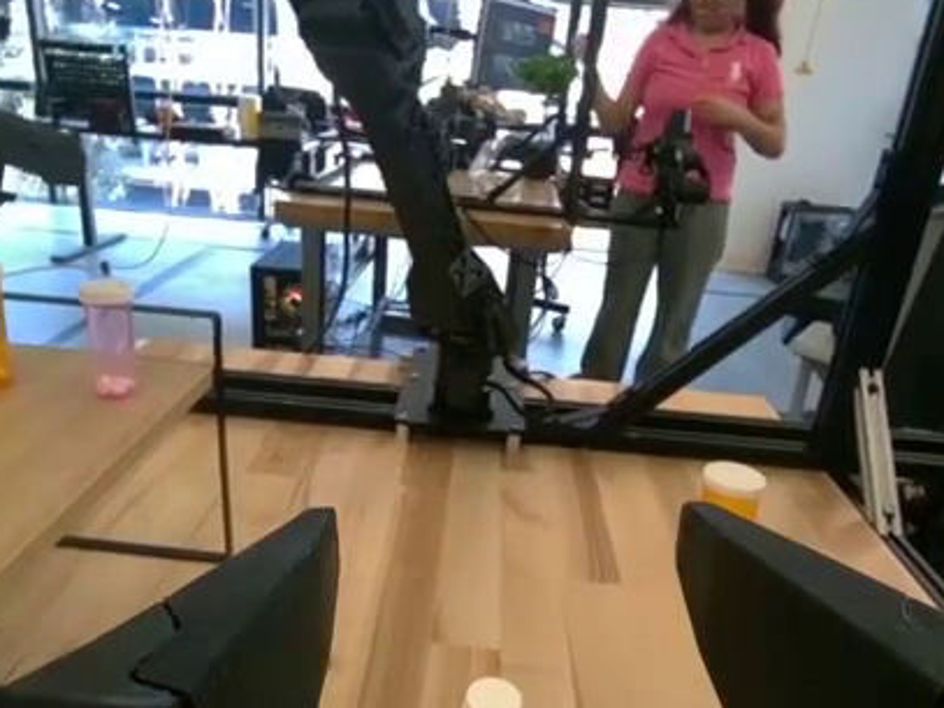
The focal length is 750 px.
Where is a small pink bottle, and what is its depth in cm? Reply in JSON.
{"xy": [103, 293], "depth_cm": 40.0}
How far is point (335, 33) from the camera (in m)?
0.51
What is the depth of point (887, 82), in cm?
458.7
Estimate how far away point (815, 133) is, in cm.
477.3
